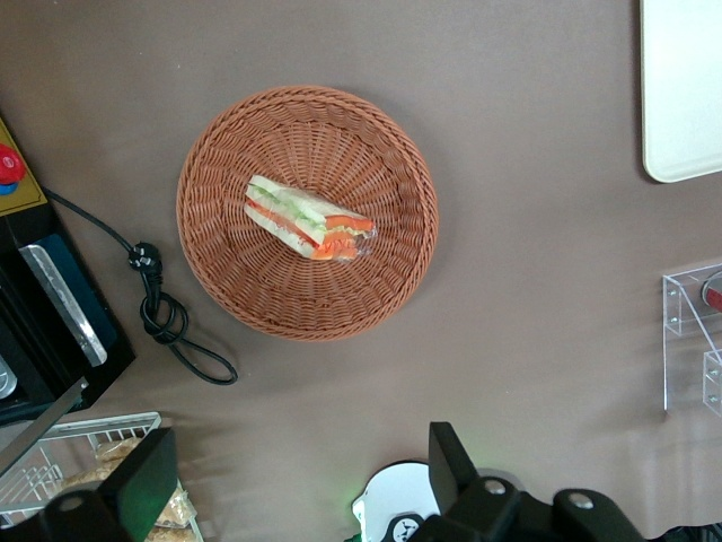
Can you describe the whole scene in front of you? I'm looking down at a plain greyish-brown surface with a round woven basket holding a wrapped sandwich. On the left are a black device with a red button, a coiled black cord and a white wire rack holding packaged items. On the right are part of a white tray and a clear plastic holder, and dark gripper parts show along the bottom.
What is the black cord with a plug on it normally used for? Supplying electrical power
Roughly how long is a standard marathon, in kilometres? About 42 kilometres
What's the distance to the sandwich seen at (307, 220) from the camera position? ~427 millimetres
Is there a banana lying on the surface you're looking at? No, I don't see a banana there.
